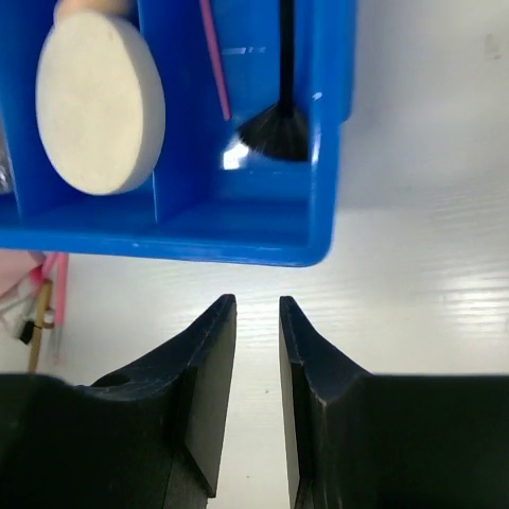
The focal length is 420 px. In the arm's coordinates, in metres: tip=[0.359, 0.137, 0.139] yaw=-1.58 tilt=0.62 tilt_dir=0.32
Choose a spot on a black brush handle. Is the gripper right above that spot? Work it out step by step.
Black brush handle: at (285, 37)
Going straight down, the gripper lands at: (279, 270)
Gap right in the picture ≈ -0.008 m
Gap up in the picture ≈ 0.103 m
Picture right, in the arm's axes = (cos(yaw), sin(yaw)) = (cos(-1.58), sin(-1.58)) = (-0.009, -1.000)
Picture up, in the arm's axes = (-sin(yaw), cos(yaw)) = (1.000, -0.009)
Move = gap right × picture right + gap up × picture up = -0.008 × (-0.009, -1.000) + 0.103 × (1.000, -0.009) = (0.103, 0.007) m
Target = tip + move = (0.359, 0.137) + (0.103, 0.007) = (0.462, 0.144) m
Length of the move = √(0.103² + 0.007²) = 0.103 m
Lined up (within 0.02 m)? 0.103 ≥ 0.02, so no
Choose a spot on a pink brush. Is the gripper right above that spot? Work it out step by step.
Pink brush: at (207, 18)
Going straight down, the gripper lands at: (279, 270)
Gap right in the picture ≈ -0.058 m
Gap up in the picture ≈ 0.118 m
Picture right, in the arm's axes = (cos(yaw), sin(yaw)) = (cos(-1.58), sin(-1.58)) = (-0.009, -1.000)
Picture up, in the arm's axes = (-sin(yaw), cos(yaw)) = (1.000, -0.009)
Move = gap right × picture right + gap up × picture up = -0.058 × (-0.009, -1.000) + 0.118 × (1.000, -0.009) = (0.119, 0.057) m
Target = tip + move = (0.359, 0.137) + (0.119, 0.057) = (0.478, 0.194) m
Length of the move = √(0.119² + 0.057²) = 0.132 m
Lined up (within 0.02 m)? 0.132 ≥ 0.02, so no
